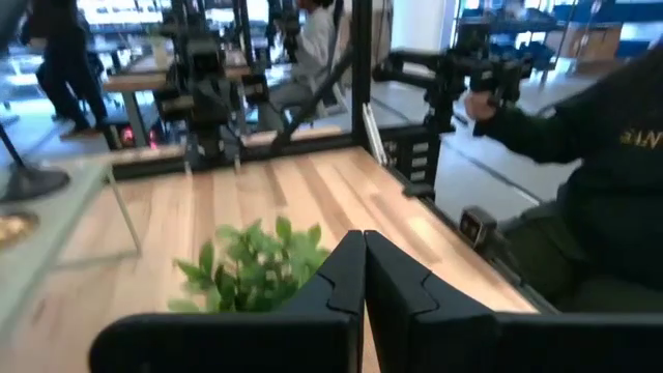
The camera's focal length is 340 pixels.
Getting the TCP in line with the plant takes 8 cm left and 11 cm down.
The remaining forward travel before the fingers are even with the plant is 13 cm.
